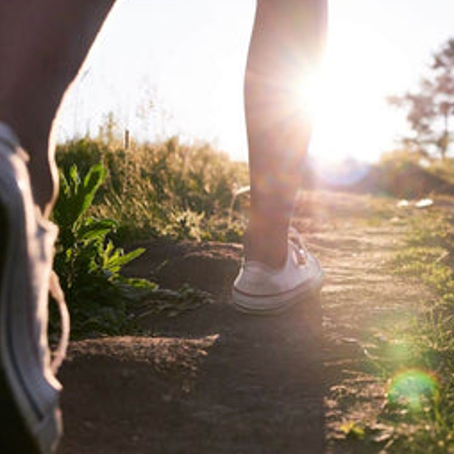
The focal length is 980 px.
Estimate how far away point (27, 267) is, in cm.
109.5
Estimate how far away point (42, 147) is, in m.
1.16
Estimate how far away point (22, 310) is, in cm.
109.2
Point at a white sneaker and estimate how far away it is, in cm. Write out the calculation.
Location: (277, 283)
Opposite edges: (233, 304), (317, 261)
Size in pixels = √((317 − 233)² + (304 − 261)²) = 94 px
Actual size ≈ 17.0 cm
Depth = focal length × actual size / size in pixels = 980 × 17.0 / 94 = 177.2 cm
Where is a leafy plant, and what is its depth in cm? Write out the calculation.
Location: (92, 258)
Opposite edges: (72, 167), (109, 331)
Size in pixels = √((109 − 72)² + (331 − 167)²) = 168 px
Actual size ≈ 30.9 cm
Depth = focal length × actual size / size in pixels = 980 × 30.9 / 168 = 180.2 cm
